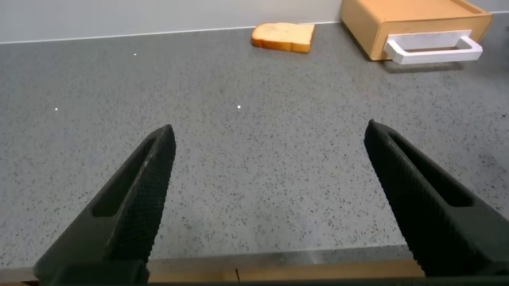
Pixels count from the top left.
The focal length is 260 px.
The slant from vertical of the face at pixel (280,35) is 88 deg.
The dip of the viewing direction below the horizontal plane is 46 deg.
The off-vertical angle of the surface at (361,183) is 90 deg.
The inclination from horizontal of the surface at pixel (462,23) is 89 deg.
